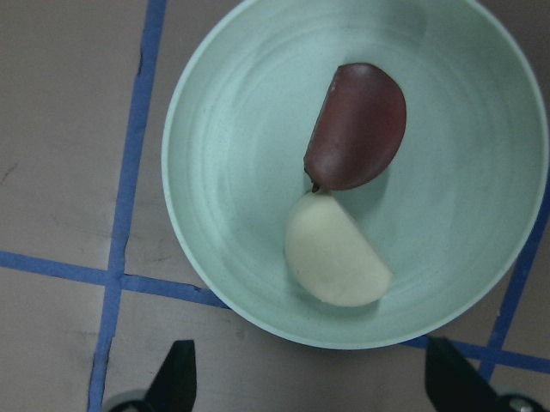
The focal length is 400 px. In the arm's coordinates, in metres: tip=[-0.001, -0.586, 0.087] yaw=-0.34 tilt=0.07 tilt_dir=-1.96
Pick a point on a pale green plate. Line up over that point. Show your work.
Pale green plate: pixel (448, 215)
Where the gripper would land: (298, 281)
Error right in the image ≈ 0.087 m
Error up in the image ≈ 0.040 m
Image right, in the arm's axes = (cos(yaw), sin(yaw)) = (cos(-0.34), sin(-0.34)) = (0.943, -0.333)
Image up, in the arm's axes = (-sin(yaw), cos(yaw)) = (0.333, 0.943)
Move = error right × image right + error up × image up = 0.087 × (0.943, -0.333) + 0.040 × (0.333, 0.943) = (0.095, 0.009) m
Goal = tip + move = (-0.001, -0.586) + (0.095, 0.009) = (0.094, -0.577) m
Distance to move = √(0.095² + 0.009²) = 0.095 m
Lined up before moving (within 0.02 m)? 0.095 ≥ 0.02, so no
